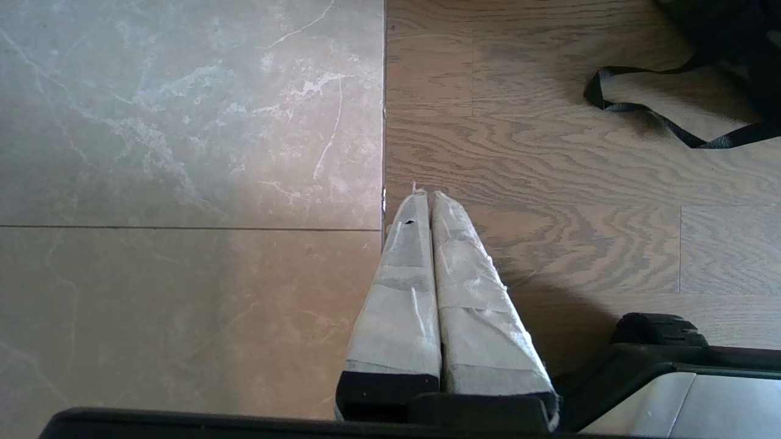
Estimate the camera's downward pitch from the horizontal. 88 deg
